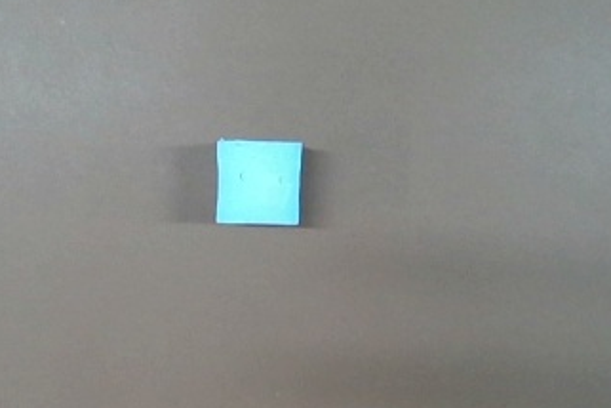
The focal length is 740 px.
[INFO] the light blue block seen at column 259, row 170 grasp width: 5.9 cm
